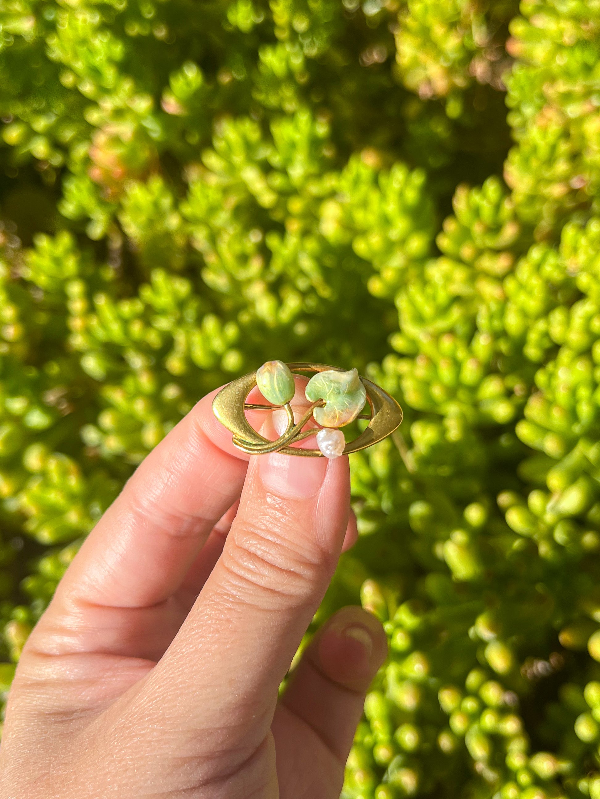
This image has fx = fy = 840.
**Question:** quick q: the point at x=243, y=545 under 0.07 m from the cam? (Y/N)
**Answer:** N

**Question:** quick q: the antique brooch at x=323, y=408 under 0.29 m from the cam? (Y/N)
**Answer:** Y

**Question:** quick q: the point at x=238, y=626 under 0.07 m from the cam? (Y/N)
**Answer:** N

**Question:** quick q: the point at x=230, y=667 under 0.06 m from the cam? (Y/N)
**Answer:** N

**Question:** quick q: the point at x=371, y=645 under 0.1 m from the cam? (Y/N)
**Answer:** N

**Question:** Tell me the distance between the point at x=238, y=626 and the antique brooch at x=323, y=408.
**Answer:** Approximately 3.8 cm.

